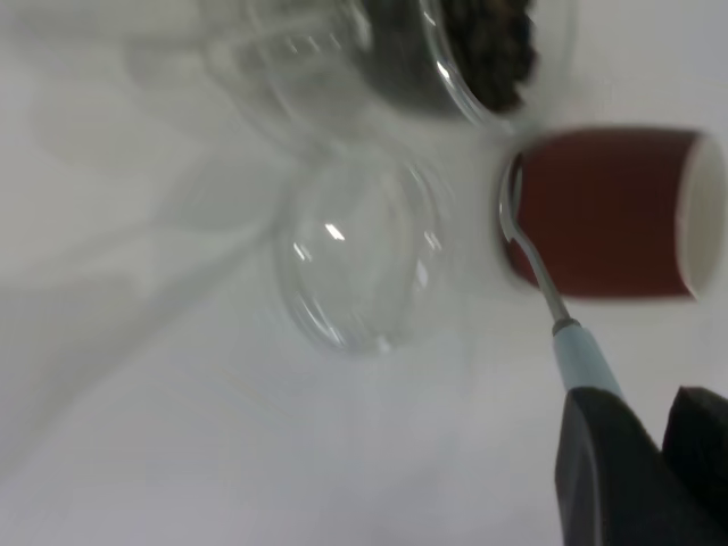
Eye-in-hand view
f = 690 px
estimated depth of the spot at pixel x=217, y=468:
0.239 meters
true distance the spot at pixel x=217, y=468 to the spot at pixel x=704, y=294:
0.232 meters
3D dist the spot at pixel x=522, y=393 to the spot at pixel x=506, y=116:
0.210 meters
the spot at pixel x=663, y=410 depth estimate:
0.568 meters
